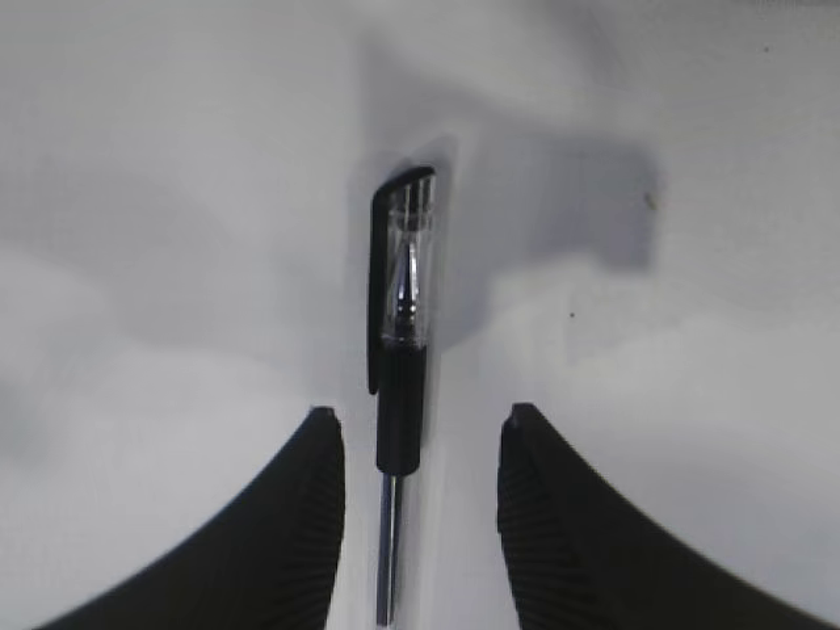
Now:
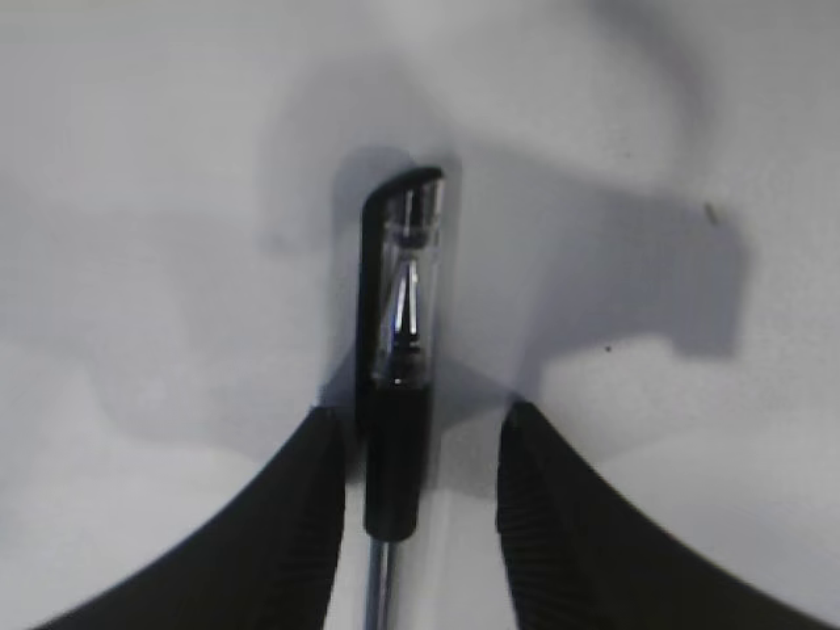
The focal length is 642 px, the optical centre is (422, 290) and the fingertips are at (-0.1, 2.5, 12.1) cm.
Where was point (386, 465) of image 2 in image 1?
[393, 411]
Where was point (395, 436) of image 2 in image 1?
[400, 386]
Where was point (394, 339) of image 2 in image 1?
[398, 305]
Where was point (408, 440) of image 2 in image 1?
[411, 389]
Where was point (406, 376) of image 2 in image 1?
[408, 335]
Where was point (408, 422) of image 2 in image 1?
[411, 374]
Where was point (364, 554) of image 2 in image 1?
[376, 490]
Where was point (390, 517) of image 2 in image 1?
[397, 455]
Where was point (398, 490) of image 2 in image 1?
[403, 432]
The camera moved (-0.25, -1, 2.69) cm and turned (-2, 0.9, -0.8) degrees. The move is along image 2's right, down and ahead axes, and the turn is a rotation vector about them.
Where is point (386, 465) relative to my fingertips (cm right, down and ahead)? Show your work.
Match in image 1: (393, 411)
Lens distortion: small
With the camera's turn undone = (393, 411) rotated by (2, -0.9, 0.8) degrees = (382, 388)
Disparity in y = 388 − 465 = -77 px
Pixels from centre = 388 − 290 = 98 px
Depth = (focal length × move down − pixels from centre × move ahead) ÷ disparity = (642 × (-1) − 98 × 2.69) ÷ (-77) = (-642 − 263.62) ÷ (-77) = -905.62 ÷ (-77) = 11.8 cm
Right of the camera = (x − centre x) × depth ÷ focal length = (386 − 422) × 11.8 ÷ 642 = -0.7 cm
Down from the camera = (y − centre y) × depth ÷ focal length = (465 − 290) × 11.8 ÷ 642 = 3.2 cm
Offset = (right, down, depth) − fingertips = (-0.7, 3.2, 11.8) − (-0.1, 2.5, 12.1) = (-0.6, 0.7, -0.3) cm
If I closed now, would that point be between the fingertips? yes
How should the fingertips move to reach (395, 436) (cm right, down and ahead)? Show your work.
Match in image 1: (400, 386)
Lens distortion: small
With the camera's turn undone = (400, 386) rotated by (2, -0.9, 0.8) degrees = (389, 363)
Disparity in y = 363 − 436 = -73 px
Pixels from centre = 363 − 290 = 73 px
Depth = (focal length × move down − pixels from centre × move ahead) ÷ disparity = (642 × (-1) − 73 × 2.69) ÷ (-73) = (-642 − 196.37) ÷ (-73) = -838.37 ÷ (-73) = 11.5 cm
Right of the camera = (x − centre x) × depth ÷ focal length = (395 − 422) × 11.5 ÷ 642 = -0.5 cm
Down from the camera = (y − centre y) × depth ÷ focal length = (436 − 290) × 11.5 ÷ 642 = 2.6 cm
Offset = (right, down, depth) − fingertips = (-0.5, 2.6, 11.5) − (-0.1, 2.5, 12.1) = (-0.4, 0.1, -0.6) cm
If I closed now, would that point be between the fingertips? yes
